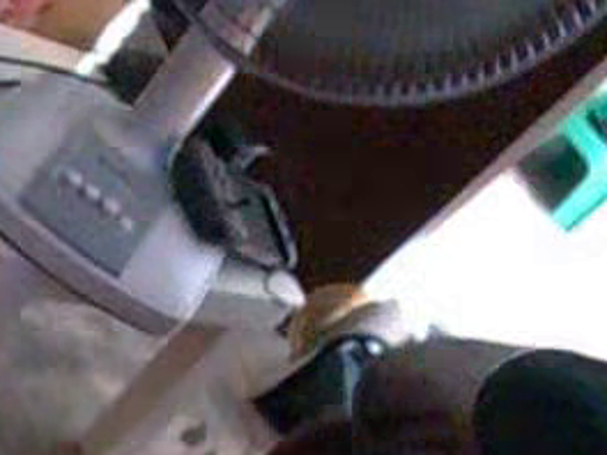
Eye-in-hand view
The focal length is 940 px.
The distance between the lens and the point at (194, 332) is nine hundred forty millimetres.
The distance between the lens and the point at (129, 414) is nine hundred eighty-nine millimetres.
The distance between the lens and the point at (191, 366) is nine hundred thirty-seven millimetres.
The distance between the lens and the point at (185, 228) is seven hundred eighty-two millimetres.
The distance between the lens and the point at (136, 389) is nine hundred eighty-eight millimetres.
